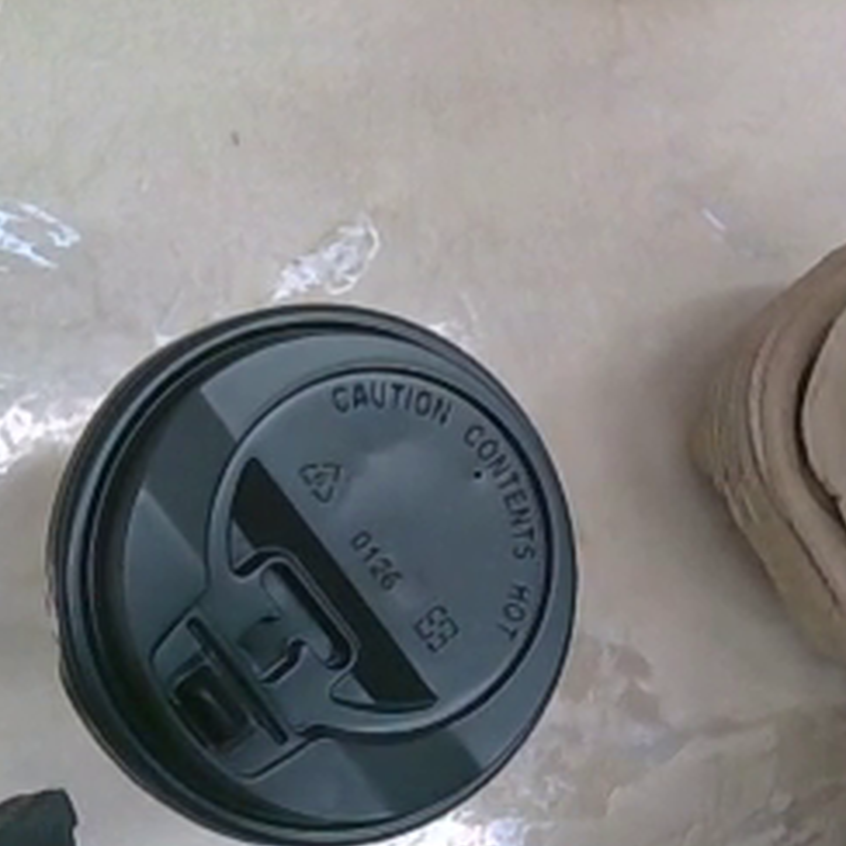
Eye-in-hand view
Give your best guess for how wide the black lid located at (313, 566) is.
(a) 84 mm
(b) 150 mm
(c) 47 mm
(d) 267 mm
(a)
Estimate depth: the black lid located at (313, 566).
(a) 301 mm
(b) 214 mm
(b)
